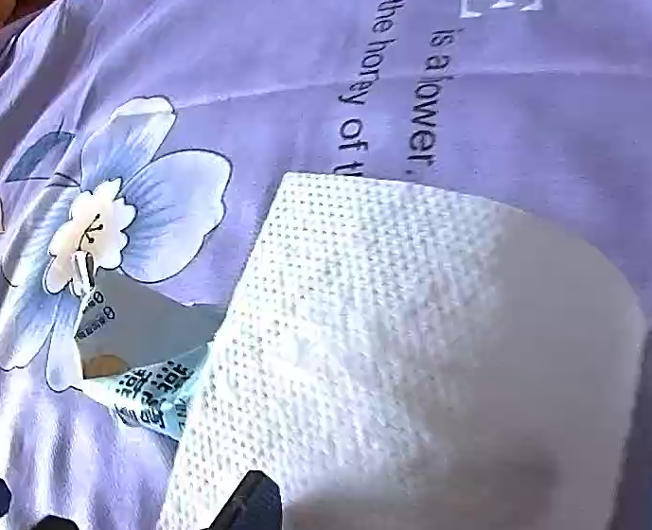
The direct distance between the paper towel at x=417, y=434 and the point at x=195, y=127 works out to 0.219 m.
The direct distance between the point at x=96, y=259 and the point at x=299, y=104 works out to 0.122 m.
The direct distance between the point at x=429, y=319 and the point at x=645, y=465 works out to 0.078 m.
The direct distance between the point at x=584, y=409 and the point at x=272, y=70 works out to 0.227 m.
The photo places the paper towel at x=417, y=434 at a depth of 0.115 m.
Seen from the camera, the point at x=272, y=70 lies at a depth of 0.282 m.
